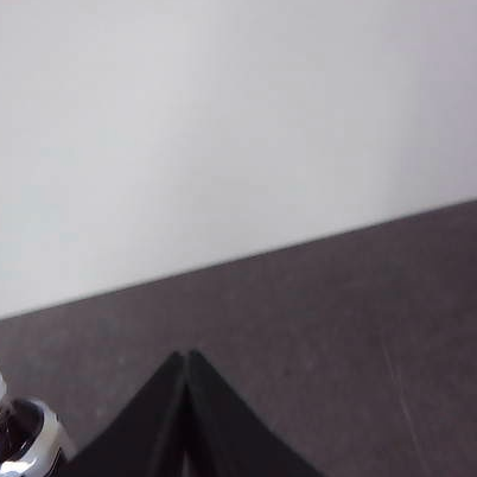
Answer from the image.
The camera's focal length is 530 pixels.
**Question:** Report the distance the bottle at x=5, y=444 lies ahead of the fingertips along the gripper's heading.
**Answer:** 8.9 centimeters from the fingertips.

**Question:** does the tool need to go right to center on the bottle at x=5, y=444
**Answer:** No

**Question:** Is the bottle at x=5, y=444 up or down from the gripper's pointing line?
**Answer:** It's down in the gripper's frame.

